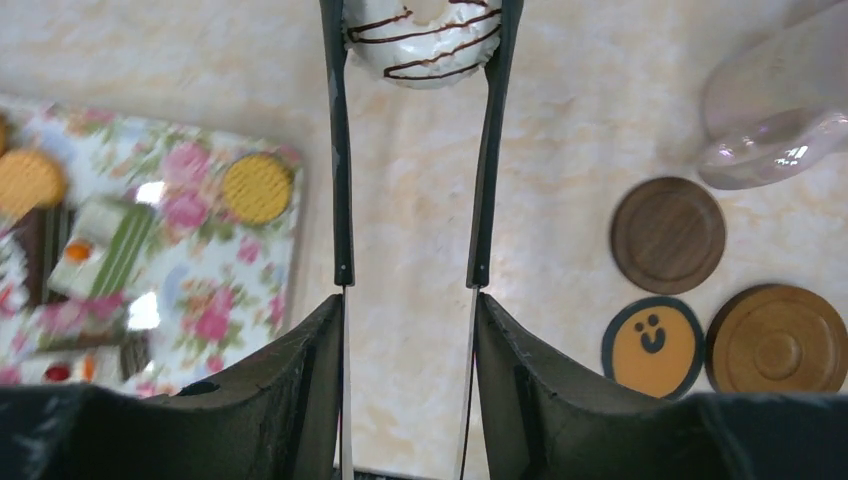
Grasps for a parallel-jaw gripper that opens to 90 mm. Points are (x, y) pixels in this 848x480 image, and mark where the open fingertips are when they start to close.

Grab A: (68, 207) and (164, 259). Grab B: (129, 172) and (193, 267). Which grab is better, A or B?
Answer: A

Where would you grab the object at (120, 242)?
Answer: [[84, 301], [135, 188]]

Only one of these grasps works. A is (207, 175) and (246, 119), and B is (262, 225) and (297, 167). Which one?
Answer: A

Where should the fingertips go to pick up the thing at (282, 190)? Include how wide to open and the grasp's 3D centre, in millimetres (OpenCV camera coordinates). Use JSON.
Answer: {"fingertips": [[247, 125], [257, 234]], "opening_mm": 80, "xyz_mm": [-126, -46, 316]}

